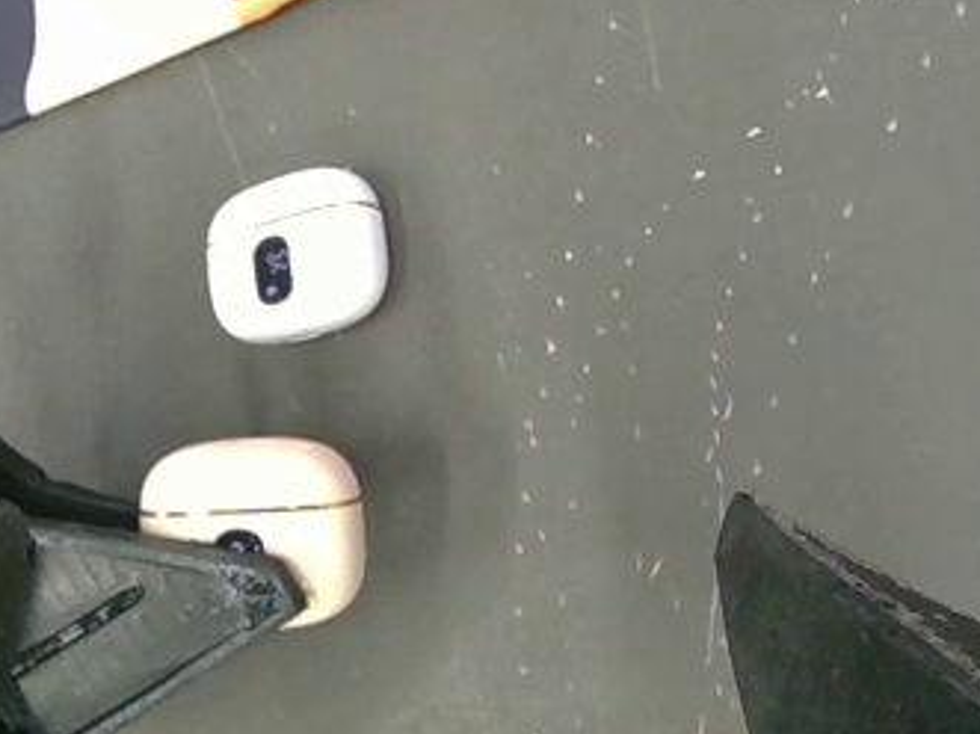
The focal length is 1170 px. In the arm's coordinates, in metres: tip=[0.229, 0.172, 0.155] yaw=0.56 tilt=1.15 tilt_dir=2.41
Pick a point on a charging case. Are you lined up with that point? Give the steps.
Charging case: pixel (294, 247)
Where the gripper would land if lowered vertically: (696, 565)
Gap right in the image ≈ -0.095 m
Gap up in the image ≈ 0.083 m
Image right, in the arm's axes = (cos(yaw), sin(yaw)) = (cos(0.56), sin(0.56)) = (0.847, 0.531)
Image up, in the arm's axes = (-sin(yaw), cos(yaw)) = (-0.531, 0.847)
Move = gap right × image right + gap up × image up = -0.095 × (0.847, 0.531) + 0.083 × (-0.531, 0.847) = (-0.125, 0.020) m
Target = tip + move = (0.229, 0.172) + (-0.125, 0.020) = (0.104, 0.192) m
Distance to move = √((-0.125)² + 0.020²) = 0.127 m
Lined up (within 0.02 m)? 0.127 ≥ 0.02, so no
